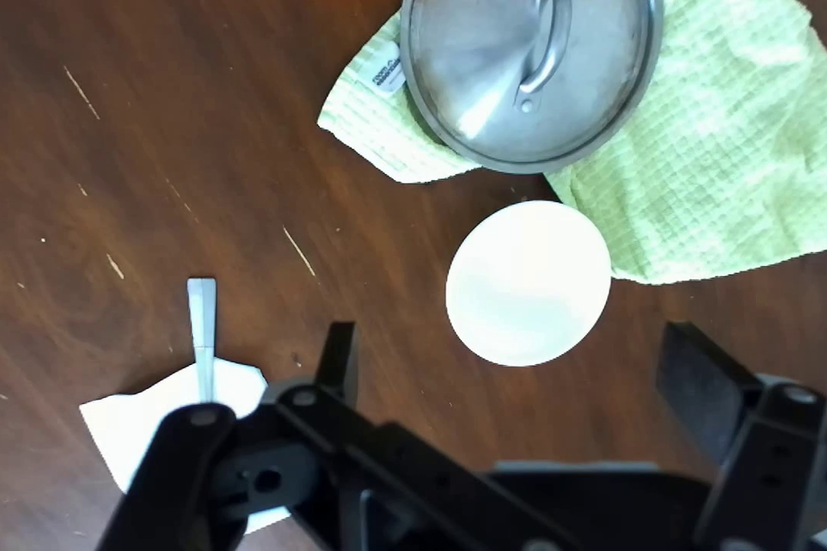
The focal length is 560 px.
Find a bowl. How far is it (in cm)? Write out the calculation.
Location: (528, 284)
Endpoints: (465, 346), (591, 221)
Span in pixels = √((591 - 465)² + (346 - 221)²) = 177 px
Physical span ≈ 13.9 cm
Depth = focal length · physical span / span in pixels = 560 · 13.9 / 177 = 44.0 cm
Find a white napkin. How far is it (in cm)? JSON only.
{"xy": [141, 416], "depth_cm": 44.1}
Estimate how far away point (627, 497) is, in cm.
8.9
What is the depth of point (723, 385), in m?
0.13
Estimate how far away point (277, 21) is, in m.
0.38
